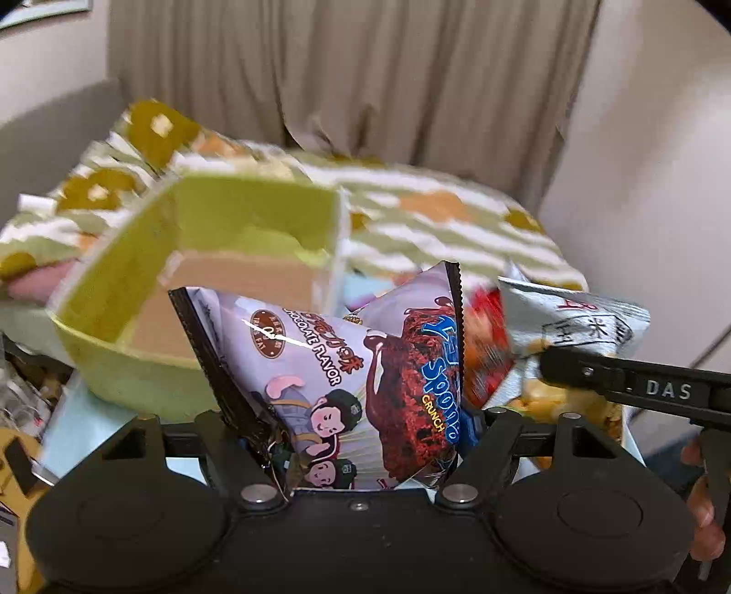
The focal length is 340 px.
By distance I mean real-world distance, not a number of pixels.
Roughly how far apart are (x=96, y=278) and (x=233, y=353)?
29.1 cm

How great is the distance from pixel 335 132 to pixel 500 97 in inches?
28.89

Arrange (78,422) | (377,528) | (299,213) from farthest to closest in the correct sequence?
1. (299,213)
2. (78,422)
3. (377,528)

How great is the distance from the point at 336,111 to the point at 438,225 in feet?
2.278

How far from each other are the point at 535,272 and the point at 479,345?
2.506 ft

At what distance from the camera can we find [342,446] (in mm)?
94

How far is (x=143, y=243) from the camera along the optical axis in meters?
0.346

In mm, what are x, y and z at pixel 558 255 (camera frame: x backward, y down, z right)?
(-1010, -213, 680)

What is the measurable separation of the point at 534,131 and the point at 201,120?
1.527 meters

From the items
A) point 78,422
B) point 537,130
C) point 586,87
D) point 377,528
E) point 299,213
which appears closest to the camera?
point 377,528

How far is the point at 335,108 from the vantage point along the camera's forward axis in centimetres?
120.5

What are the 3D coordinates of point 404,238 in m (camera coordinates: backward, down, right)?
(-0.895, -0.213, 0.122)

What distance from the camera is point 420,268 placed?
0.844 meters

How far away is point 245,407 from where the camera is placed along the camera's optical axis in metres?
0.088

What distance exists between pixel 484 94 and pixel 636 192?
0.742m

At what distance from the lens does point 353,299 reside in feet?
1.498

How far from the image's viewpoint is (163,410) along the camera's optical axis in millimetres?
254

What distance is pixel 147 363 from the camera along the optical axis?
0.681ft

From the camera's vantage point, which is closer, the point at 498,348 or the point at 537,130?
the point at 498,348

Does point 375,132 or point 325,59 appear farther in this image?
point 375,132

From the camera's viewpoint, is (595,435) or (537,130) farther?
(537,130)

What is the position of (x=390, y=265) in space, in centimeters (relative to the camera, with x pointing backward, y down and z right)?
(-82.7, -12.8, 7.7)

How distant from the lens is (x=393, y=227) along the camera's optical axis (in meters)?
0.924
